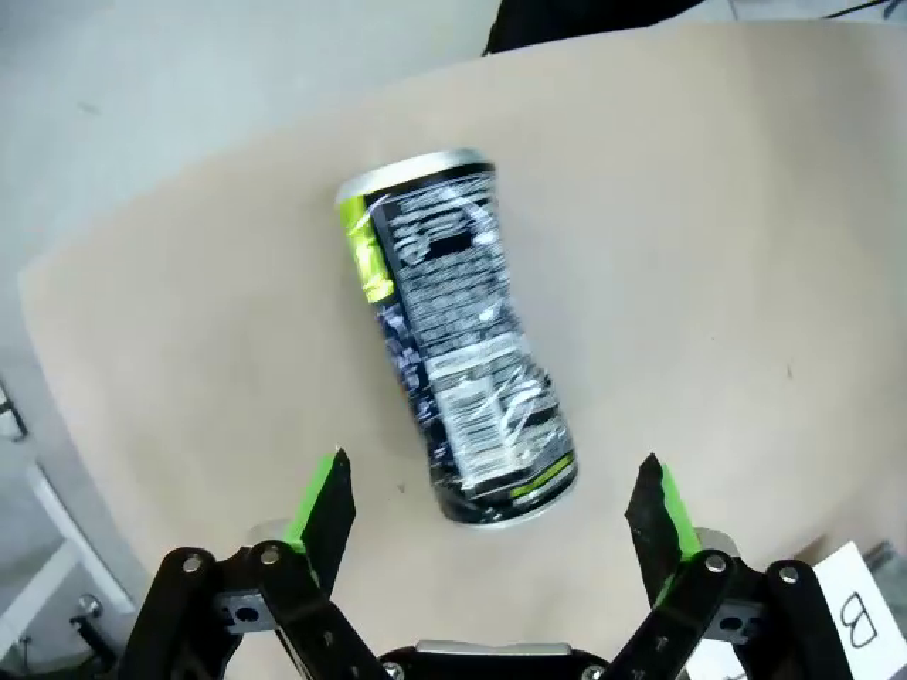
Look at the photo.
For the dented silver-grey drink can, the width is 3.9 centimetres.
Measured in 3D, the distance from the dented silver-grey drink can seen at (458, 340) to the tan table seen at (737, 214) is 14.4 centimetres.
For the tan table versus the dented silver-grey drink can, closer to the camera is the dented silver-grey drink can.
